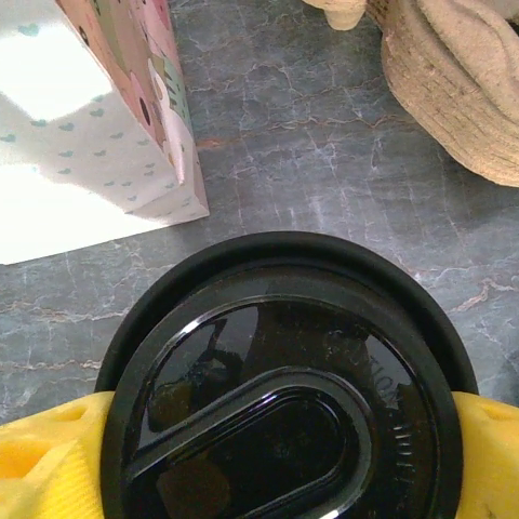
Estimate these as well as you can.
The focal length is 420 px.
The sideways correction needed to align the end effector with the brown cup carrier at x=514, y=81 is 7 centimetres to the right.
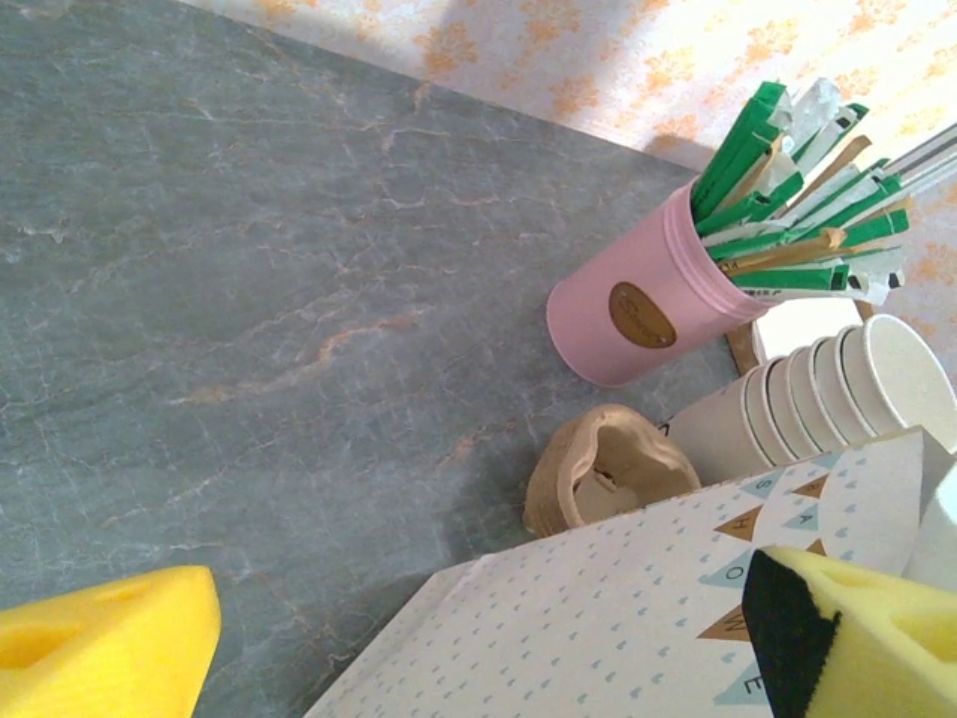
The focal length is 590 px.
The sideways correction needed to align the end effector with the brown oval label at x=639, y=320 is 11 centimetres to the right.
